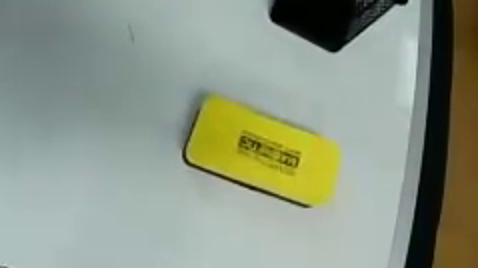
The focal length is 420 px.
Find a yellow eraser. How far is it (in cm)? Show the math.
Location: (255, 151)
Opposite edges: (195, 126), (335, 182)
Size in the image = √((335 - 195)² + (182 - 126)²) = 151 px
Actual size ≈ 10.9 cm
Depth = focal length × actual size / size in the image = 420 × 10.9 / 151 = 30.3 cm
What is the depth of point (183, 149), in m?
0.299
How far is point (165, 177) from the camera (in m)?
0.288
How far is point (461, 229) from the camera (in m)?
1.301
